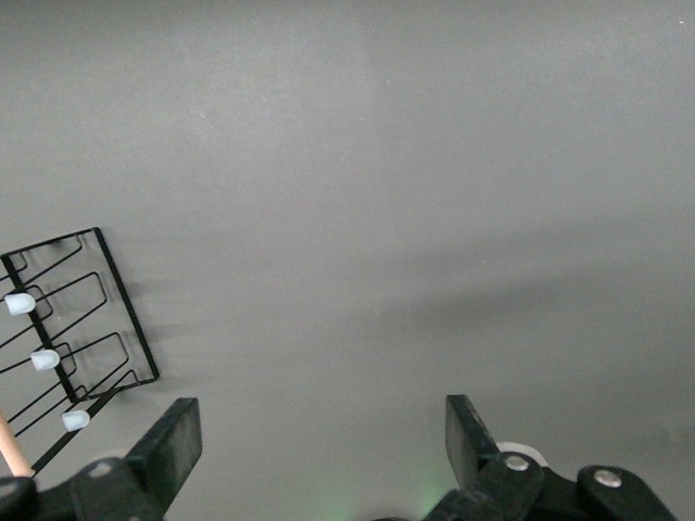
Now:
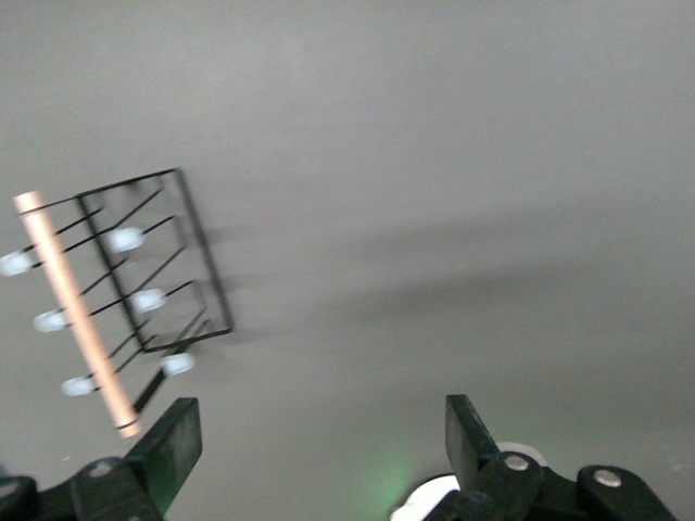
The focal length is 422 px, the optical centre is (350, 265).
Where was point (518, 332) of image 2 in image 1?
[438, 377]
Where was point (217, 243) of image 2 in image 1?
[139, 296]
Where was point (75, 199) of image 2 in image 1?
[1, 257]
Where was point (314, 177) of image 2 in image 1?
[226, 232]
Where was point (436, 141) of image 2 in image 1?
[340, 196]
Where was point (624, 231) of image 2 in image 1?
[533, 277]
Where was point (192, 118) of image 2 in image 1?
[109, 181]
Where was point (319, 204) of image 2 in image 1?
[233, 258]
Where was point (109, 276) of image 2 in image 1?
[32, 328]
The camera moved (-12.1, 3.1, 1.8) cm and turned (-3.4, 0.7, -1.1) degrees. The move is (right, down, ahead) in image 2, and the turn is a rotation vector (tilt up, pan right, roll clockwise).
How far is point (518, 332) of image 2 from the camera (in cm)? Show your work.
In image 1: (438, 377)
Lens distortion: small
With the camera's turn undone = (438, 377) rotated by (3.4, -0.7, 1.1) degrees = (430, 352)
Shift in x = 430 - 518 = -88 px
Pixels from centre = 430 - 350 = 80 px
Depth = (focal length · move right - pixels from centre · move ahead) / shift = (422 · (-12.1) - 80 · 1.8) / (-88) = (-5106.2 - 144) / (-88) = -5250.2 / (-88) = 59.7 cm
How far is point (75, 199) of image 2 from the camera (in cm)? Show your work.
In image 1: (1, 257)
Lens distortion: small
With the camera's turn undone = (1, 257) rotated by (3.4, -0.7, 1.1) degrees = (-9, 225)
Shift in x = -9 - 75 = -84 px
Pixels from centre = -9 - 350 = -359 px
Depth = (focal length · move right - pixels from centre · move ahead) / shift = (422 · (-12.1) - (-359) · 1.8) / (-84) = (-5106.2 - (-646.2)) / (-84) = -4460 / (-84) = 53.1 cm
